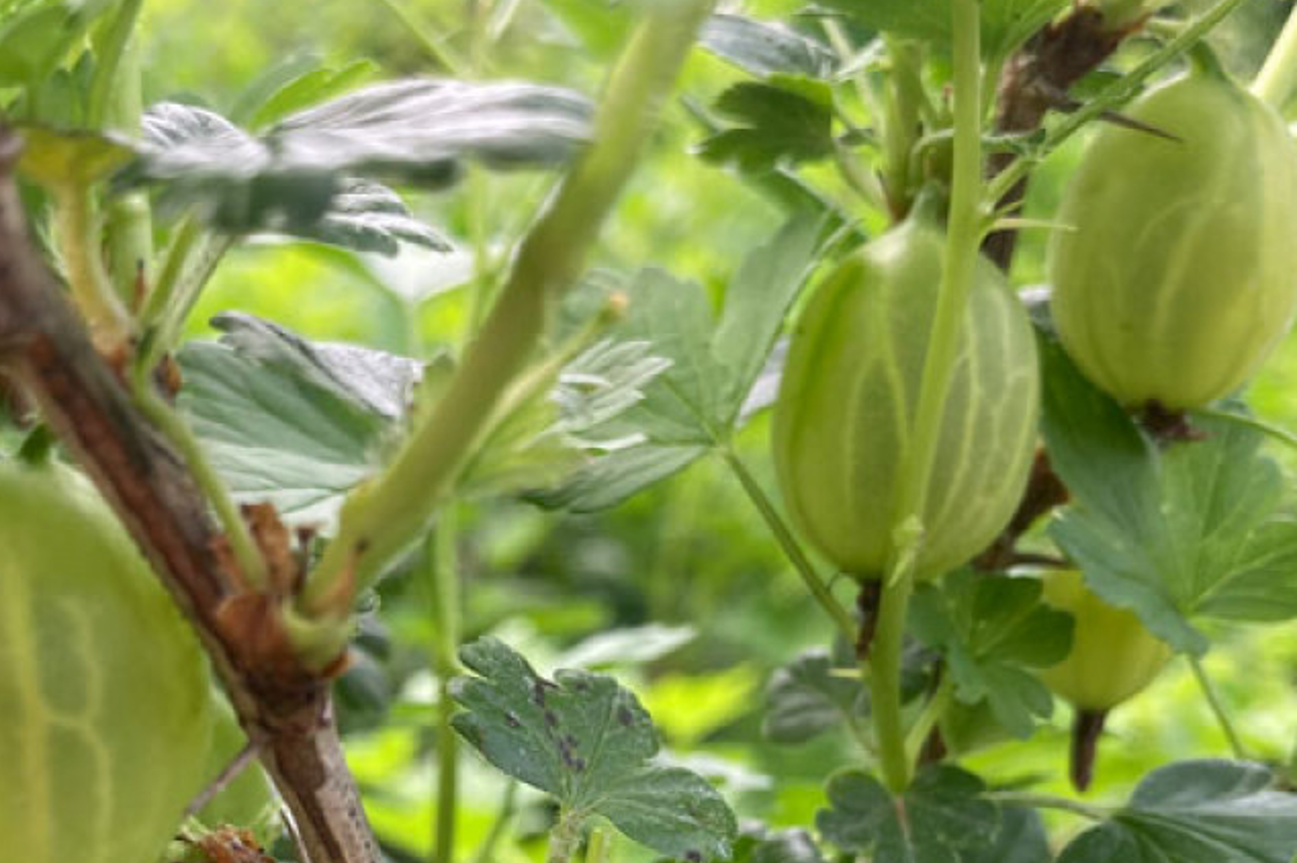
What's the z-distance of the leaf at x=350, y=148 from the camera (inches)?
About 4.9 inches
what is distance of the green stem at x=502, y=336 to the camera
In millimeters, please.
About 120 millimeters
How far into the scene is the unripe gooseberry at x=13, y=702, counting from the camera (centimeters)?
About 13.4 centimeters
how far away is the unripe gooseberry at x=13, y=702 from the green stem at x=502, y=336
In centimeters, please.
About 3.3 centimeters
